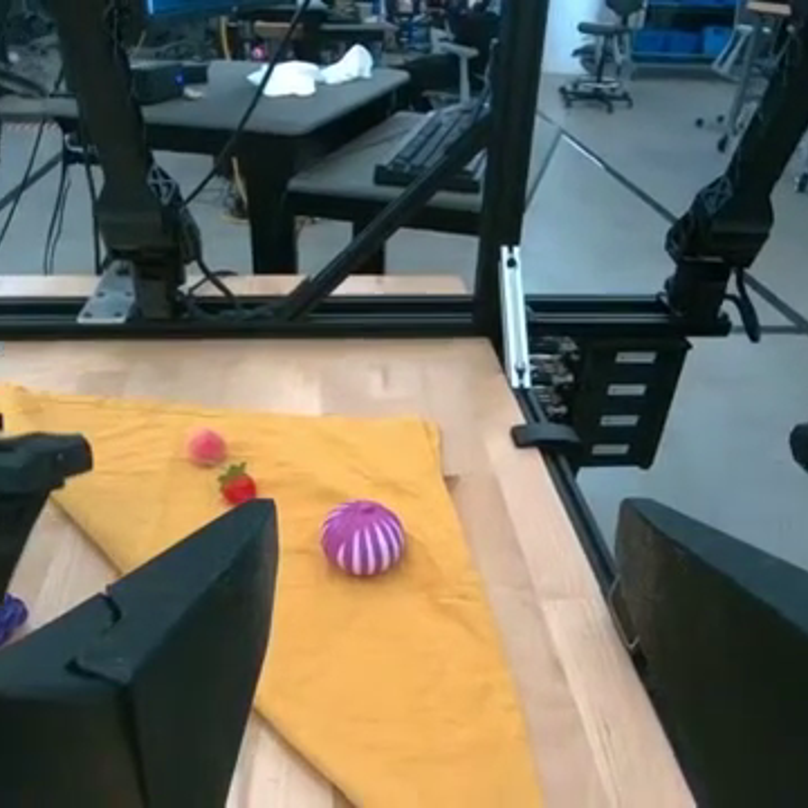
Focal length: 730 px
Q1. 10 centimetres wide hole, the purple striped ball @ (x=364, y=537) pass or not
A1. yes

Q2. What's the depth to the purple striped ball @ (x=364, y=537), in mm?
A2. approximately 474 millimetres

